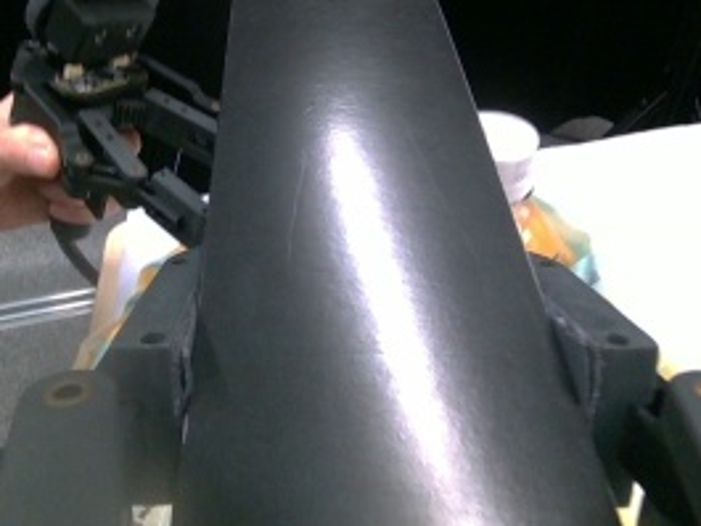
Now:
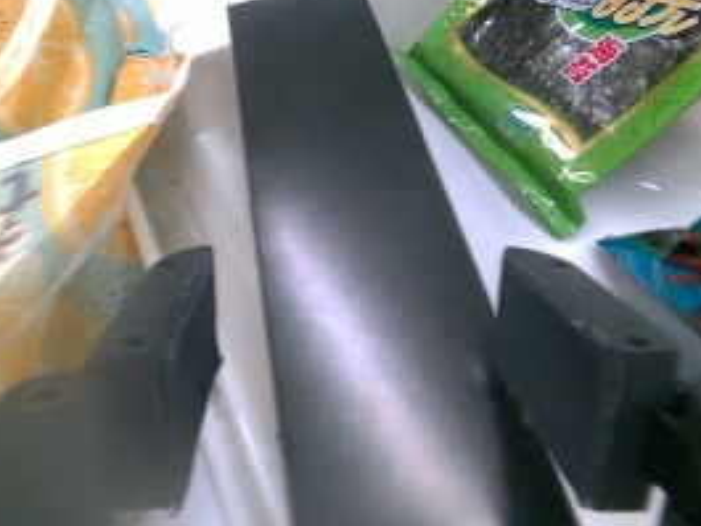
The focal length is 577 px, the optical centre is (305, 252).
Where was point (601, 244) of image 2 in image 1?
out of view
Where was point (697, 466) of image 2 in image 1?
on the gripper
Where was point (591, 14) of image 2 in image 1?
out of view
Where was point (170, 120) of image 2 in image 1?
hidden
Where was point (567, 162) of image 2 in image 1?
out of view
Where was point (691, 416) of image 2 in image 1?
on the gripper
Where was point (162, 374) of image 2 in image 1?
on the gripper
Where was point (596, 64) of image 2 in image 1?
out of view
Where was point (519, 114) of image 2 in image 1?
out of view
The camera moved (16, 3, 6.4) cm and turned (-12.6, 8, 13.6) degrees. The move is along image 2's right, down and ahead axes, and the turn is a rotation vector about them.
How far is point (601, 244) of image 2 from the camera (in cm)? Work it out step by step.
In image 1: out of view, so can't triangulate
Depth by eye ≈ 18.2 cm
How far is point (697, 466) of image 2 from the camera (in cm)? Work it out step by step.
In image 1: it moves with the camera, so can't triangulate
Depth by eye ≈ 5.9 cm
